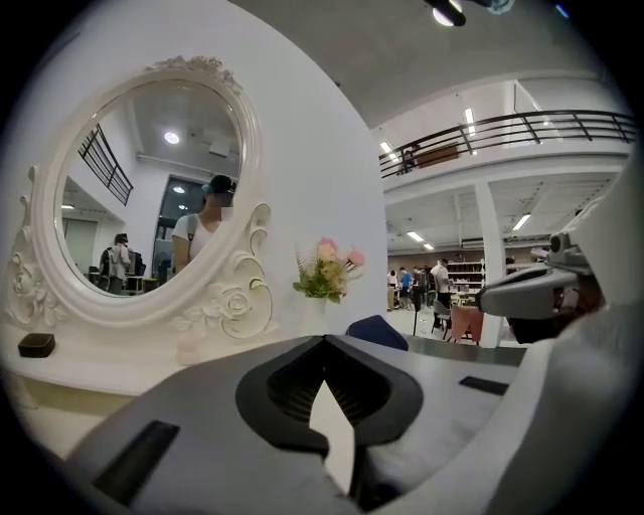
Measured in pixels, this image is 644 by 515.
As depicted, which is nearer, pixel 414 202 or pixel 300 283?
pixel 300 283

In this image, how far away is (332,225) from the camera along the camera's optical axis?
0.54 m

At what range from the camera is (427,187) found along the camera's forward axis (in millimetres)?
2235

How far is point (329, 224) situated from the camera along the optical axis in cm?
52.5

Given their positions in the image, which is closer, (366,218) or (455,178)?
(366,218)

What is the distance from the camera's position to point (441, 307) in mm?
2722

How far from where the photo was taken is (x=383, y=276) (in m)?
0.82

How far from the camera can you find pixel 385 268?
84.6 centimetres

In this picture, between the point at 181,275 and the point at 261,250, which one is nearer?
the point at 181,275

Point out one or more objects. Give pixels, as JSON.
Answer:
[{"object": "upright mirror", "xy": [150, 192]}]

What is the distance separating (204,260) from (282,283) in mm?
191

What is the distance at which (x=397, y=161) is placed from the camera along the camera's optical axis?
297.1 cm

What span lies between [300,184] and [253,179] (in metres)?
0.16

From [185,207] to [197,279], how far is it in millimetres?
155

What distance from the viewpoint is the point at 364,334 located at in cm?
59.2

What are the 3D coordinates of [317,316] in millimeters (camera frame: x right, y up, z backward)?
(-10, -140, -347)

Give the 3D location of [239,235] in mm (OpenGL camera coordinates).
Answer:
(-172, 46, -295)

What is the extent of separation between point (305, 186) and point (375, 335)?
2.219 ft
